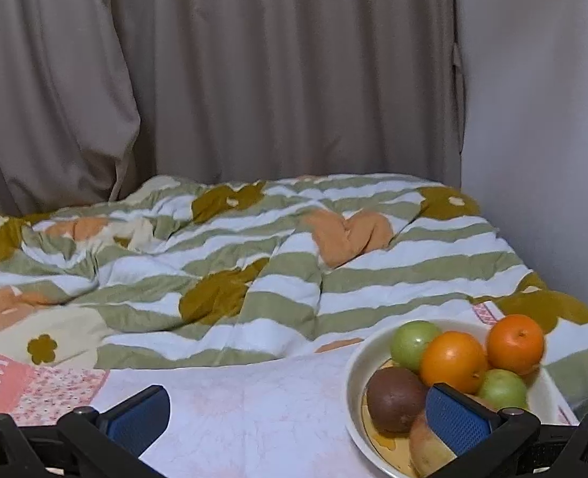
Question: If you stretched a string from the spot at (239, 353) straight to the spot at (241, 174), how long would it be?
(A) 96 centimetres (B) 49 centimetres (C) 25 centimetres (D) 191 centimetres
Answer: A

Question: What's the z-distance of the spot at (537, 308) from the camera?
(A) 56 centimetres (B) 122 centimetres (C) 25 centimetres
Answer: A

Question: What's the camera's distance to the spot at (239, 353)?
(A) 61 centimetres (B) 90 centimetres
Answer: A

